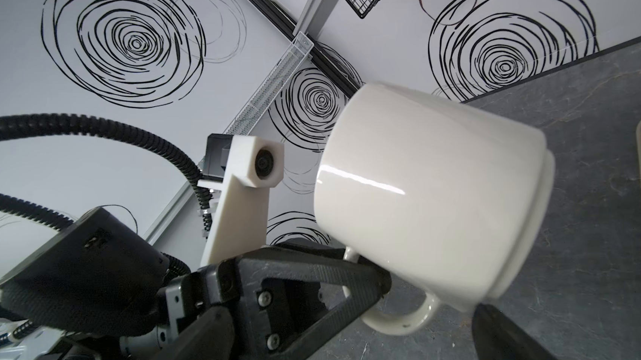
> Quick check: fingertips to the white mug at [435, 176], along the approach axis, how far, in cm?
2 cm
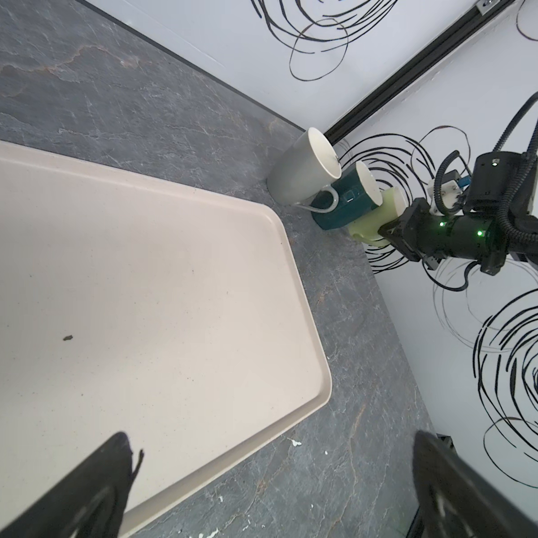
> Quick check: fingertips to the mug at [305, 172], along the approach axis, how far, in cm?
39 cm
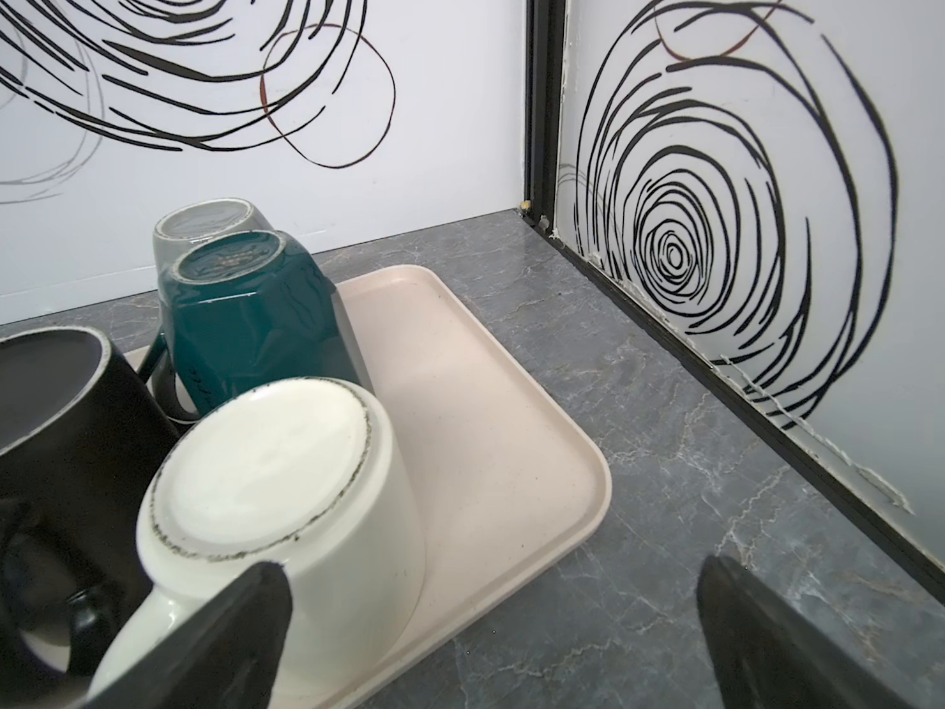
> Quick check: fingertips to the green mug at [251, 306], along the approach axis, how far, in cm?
10 cm
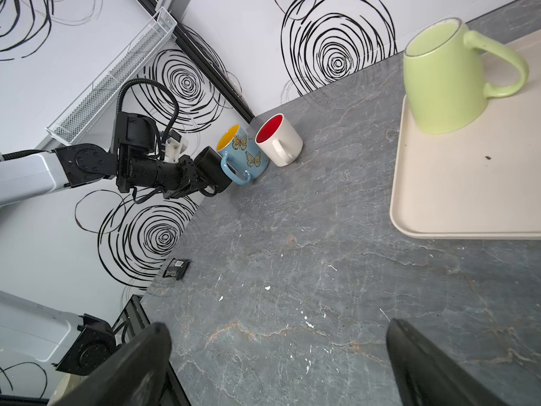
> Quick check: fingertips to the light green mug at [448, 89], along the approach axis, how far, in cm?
23 cm
